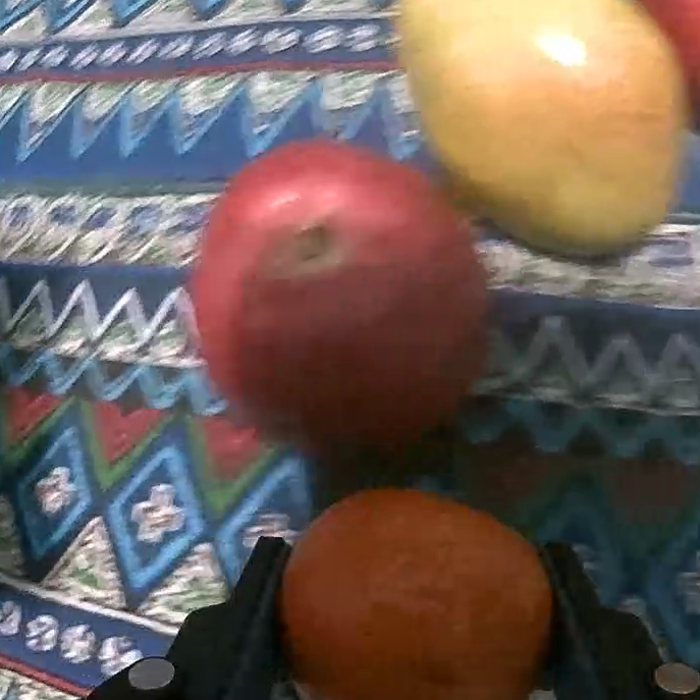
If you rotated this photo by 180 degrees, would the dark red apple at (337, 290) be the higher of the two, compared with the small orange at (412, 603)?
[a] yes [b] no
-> b
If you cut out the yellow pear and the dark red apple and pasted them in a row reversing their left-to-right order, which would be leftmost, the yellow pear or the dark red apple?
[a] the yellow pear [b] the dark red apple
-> a
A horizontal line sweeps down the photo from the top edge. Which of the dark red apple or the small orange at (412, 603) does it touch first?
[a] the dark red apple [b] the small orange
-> a
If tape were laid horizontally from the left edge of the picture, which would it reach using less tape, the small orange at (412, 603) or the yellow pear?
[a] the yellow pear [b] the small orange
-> b
